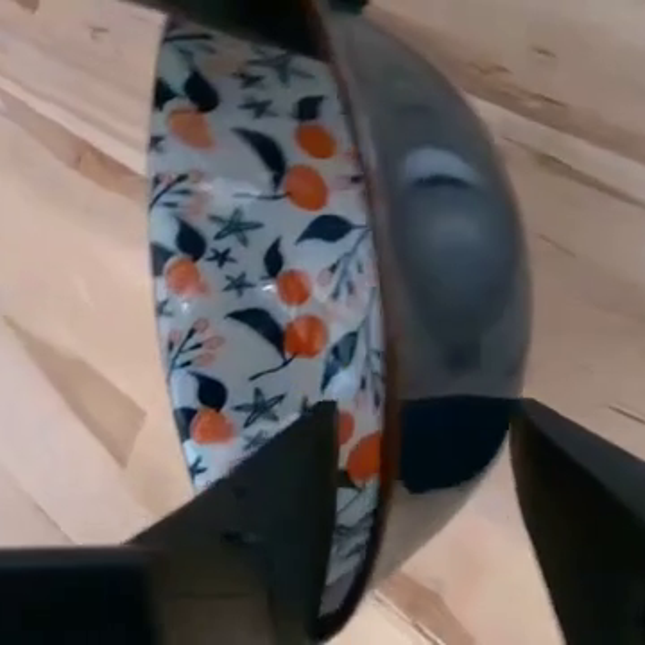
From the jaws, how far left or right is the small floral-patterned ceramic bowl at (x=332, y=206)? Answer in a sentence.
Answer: The arm's lateral step to align the jaws with the small floral-patterned ceramic bowl at (x=332, y=206) is 2.3 centimetres to the left.
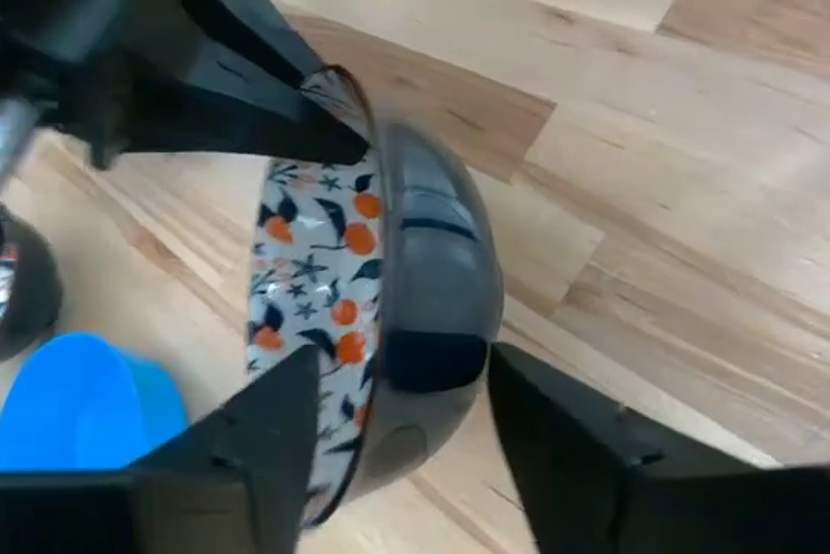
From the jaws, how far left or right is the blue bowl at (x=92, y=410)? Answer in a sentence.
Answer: The arm's lateral step to align the jaws with the blue bowl at (x=92, y=410) is 18.6 centimetres to the left.
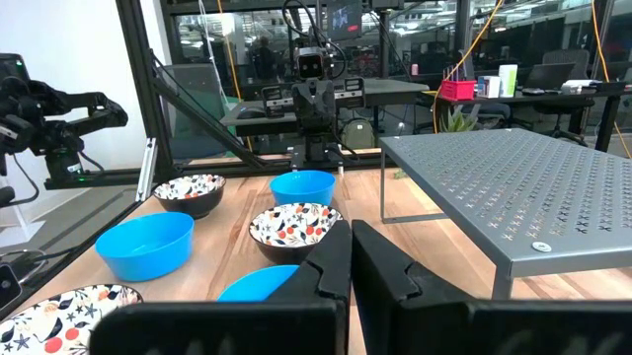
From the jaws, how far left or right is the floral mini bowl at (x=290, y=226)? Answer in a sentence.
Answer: The arm's lateral step to align the jaws with the floral mini bowl at (x=290, y=226) is 5.6 centimetres to the left.
